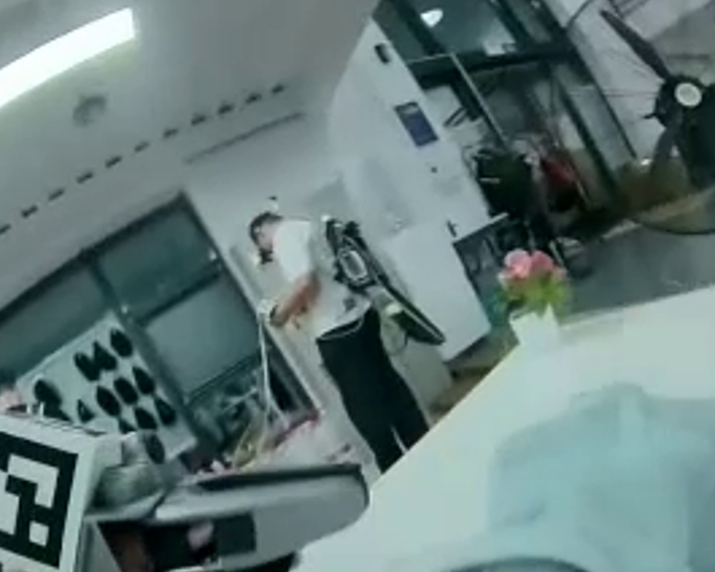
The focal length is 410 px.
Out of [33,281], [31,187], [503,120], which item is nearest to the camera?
[31,187]

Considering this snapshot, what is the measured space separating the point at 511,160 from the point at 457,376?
2.254 m

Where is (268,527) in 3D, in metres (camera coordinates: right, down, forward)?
(-0.041, 0.105, 0.158)

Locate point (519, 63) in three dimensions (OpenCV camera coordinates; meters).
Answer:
(2.010, -2.964, 5.130)

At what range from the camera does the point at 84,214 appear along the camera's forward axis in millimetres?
2939

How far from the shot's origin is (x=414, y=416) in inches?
85.81

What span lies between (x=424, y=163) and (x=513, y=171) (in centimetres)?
87.5

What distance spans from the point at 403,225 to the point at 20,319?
130.09 inches

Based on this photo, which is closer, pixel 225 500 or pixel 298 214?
pixel 225 500

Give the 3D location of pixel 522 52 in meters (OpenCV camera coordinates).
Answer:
(2.049, -3.124, 5.122)

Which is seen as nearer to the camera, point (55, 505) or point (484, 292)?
point (55, 505)

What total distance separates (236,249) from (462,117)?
3.111 m

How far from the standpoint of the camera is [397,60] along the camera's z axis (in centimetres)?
412.8

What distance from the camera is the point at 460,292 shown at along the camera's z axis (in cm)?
322.0

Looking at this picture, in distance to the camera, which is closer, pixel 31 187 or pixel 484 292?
pixel 31 187

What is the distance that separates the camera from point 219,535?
0.491 feet

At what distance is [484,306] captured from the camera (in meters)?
3.322

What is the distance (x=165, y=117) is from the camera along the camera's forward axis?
2.957m

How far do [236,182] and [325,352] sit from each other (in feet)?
6.176

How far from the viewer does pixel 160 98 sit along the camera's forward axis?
2.727 meters

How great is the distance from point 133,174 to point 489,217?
3.116m

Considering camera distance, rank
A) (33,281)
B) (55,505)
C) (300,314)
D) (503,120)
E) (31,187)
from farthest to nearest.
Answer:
1. (503,120)
2. (33,281)
3. (31,187)
4. (300,314)
5. (55,505)

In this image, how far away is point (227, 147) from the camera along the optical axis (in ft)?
11.093
